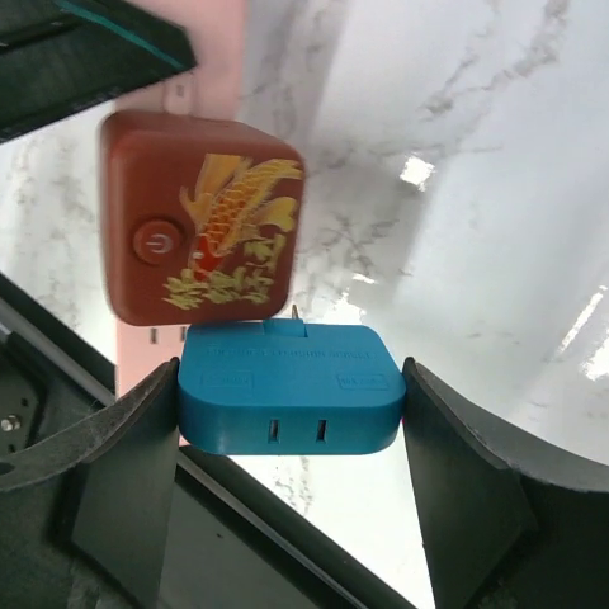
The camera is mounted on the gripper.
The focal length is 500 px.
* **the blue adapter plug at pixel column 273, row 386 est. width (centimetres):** 5.9
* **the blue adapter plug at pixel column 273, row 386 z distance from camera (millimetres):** 129
